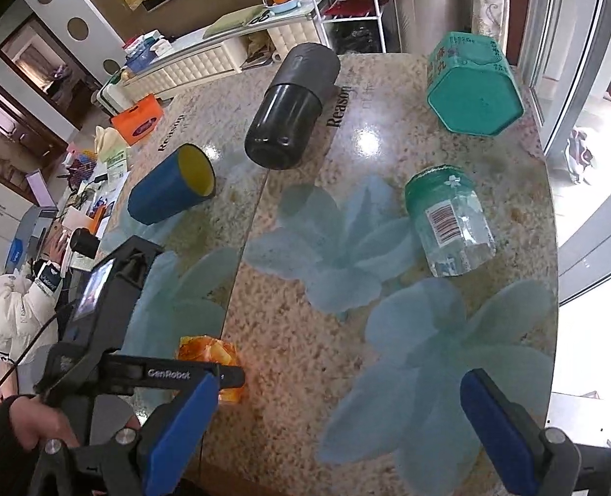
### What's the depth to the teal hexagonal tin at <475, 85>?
23.2 cm

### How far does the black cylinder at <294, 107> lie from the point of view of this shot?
30.7 cm

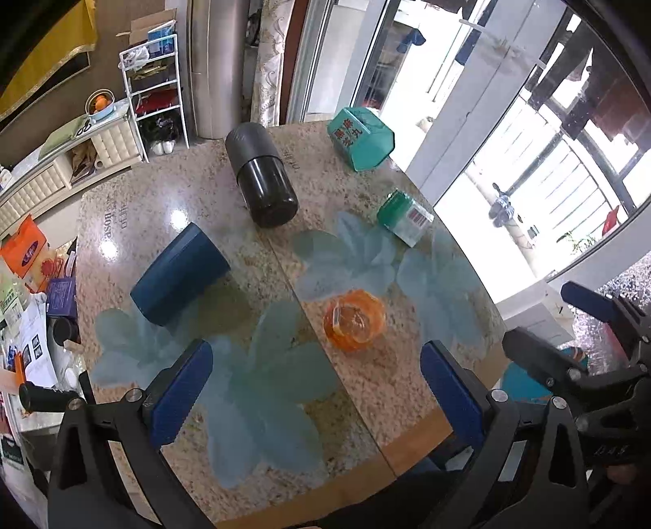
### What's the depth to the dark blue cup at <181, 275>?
24.0 cm

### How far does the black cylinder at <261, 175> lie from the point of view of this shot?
31.2 cm

